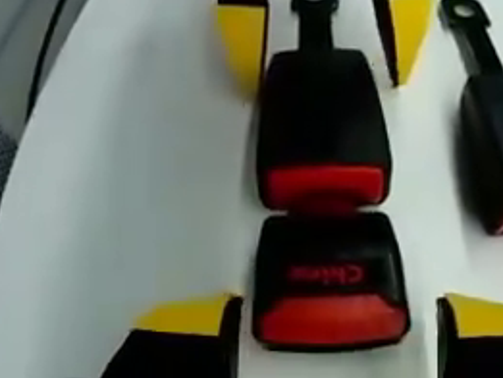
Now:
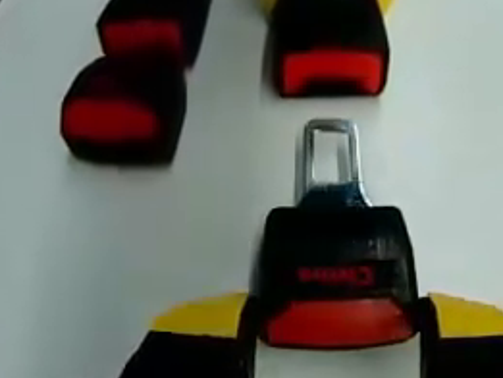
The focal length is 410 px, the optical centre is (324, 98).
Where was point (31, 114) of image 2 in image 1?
[154, 273]
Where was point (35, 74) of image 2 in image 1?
[138, 208]
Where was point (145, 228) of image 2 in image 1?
out of view
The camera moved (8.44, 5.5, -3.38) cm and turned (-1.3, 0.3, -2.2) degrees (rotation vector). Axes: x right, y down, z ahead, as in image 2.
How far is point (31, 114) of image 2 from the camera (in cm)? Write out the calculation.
Match in image 1: (154, 273)
Lens distortion: too large to triangulate
Depth by eye ~ 17.7 cm
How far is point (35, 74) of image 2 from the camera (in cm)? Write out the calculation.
Match in image 1: (138, 208)
Lens distortion: too large to triangulate
Depth by eye ~ 19.4 cm
